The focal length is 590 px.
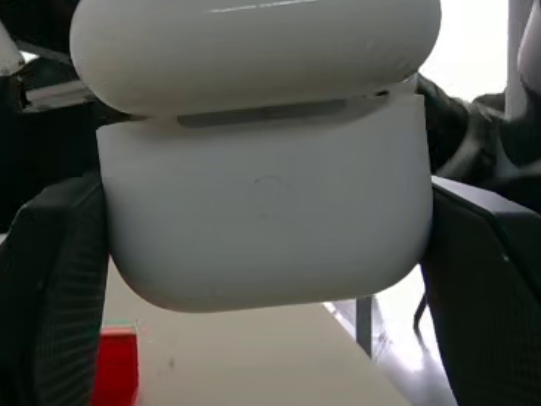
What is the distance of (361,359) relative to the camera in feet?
1.408

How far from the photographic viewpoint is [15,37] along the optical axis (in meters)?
0.152

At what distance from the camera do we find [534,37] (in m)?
0.296

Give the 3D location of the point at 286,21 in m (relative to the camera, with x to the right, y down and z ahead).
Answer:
(0.002, -0.023, 0.074)

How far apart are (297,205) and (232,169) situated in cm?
1.1

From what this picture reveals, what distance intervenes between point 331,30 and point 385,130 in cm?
1.8

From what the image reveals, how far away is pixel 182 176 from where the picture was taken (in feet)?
0.280

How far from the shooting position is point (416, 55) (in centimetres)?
7.9

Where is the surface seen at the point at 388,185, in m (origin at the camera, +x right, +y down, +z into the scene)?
(0.017, -0.003, 0.086)

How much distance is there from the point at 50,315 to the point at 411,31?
57 mm

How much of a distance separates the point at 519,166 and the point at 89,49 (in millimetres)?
293

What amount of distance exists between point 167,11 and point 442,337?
0.202ft

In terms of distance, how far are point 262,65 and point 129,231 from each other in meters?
0.033

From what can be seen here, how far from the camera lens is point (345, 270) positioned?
8.6cm

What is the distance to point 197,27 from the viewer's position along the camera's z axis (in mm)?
74

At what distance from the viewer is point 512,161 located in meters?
0.325

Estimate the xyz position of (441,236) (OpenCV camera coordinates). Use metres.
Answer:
(0.026, 0.005, 0.092)

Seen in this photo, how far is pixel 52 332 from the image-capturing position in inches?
2.57
